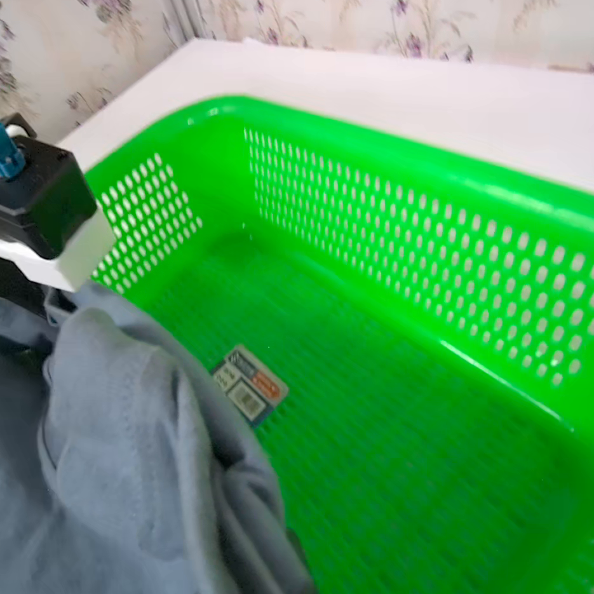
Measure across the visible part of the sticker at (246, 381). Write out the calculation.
Real span ≈ 4.9 cm
Edge pixels: (224, 359), (273, 409)
Apparent span = √((273 − 224)² + (409 − 359)²) = 70 px
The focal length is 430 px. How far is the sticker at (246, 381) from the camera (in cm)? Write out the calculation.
Depth = focal length × real span / apparent span = 430 × 4.9 / 70 = 30.1 cm
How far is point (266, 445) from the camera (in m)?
0.255
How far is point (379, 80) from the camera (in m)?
0.460
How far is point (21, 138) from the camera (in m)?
0.151
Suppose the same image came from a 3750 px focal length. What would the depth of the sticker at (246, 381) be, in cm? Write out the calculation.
Depth = focal length × real span / apparent span = 3750 × 4.9 / 70 = 262.5 cm
